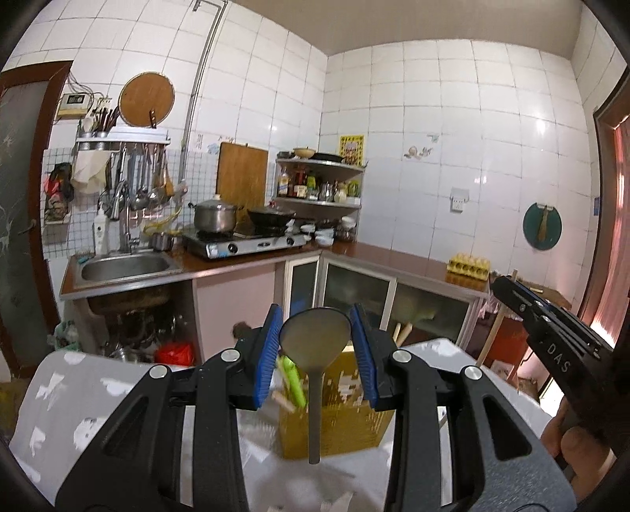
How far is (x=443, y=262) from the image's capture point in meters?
1.633

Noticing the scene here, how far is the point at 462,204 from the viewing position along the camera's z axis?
1522 mm

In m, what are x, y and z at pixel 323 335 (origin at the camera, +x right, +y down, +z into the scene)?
(0.004, 0.040, 0.111)

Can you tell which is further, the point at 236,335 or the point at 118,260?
the point at 236,335

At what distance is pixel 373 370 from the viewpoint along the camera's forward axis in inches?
2.76

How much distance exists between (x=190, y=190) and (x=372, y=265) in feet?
4.047

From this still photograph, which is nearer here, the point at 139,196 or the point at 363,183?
the point at 139,196

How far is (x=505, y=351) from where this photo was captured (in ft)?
3.593

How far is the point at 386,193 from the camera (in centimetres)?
190.1

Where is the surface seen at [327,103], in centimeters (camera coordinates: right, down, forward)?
(12.5, -148.1, 213.0)

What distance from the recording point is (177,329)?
1.188 m

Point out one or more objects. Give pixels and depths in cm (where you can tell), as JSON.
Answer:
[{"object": "wall rack", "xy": [136, 136], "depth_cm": 95.3}, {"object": "grey-and-white patterned cover", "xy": [78, 401]}, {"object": "yellow utensil holder", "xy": [342, 425], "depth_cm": 25.3}, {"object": "sink", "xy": [126, 268], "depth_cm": 86.4}, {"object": "egg tray", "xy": [468, 266], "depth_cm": 130.4}, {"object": "grey metal spoon", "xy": [315, 339], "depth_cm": 11.0}]

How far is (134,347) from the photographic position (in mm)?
1011

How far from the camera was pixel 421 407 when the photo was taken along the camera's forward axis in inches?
1.95

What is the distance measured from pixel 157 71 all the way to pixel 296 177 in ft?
4.513

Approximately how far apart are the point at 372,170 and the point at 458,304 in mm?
1297

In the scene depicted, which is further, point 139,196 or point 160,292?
point 139,196

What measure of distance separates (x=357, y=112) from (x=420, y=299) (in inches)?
66.84
